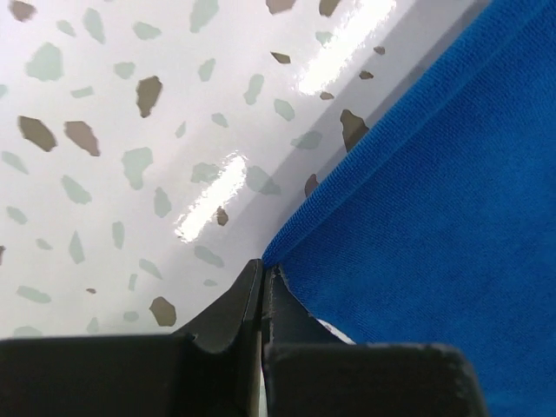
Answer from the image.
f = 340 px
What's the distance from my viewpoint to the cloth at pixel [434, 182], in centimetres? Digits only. 15.9
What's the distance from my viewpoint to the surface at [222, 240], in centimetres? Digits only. 17.6
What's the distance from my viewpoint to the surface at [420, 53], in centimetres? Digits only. 14.9
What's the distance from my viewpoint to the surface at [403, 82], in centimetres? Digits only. 15.2
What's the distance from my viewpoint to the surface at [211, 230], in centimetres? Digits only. 17.5
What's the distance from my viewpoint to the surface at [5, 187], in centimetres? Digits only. 17.4
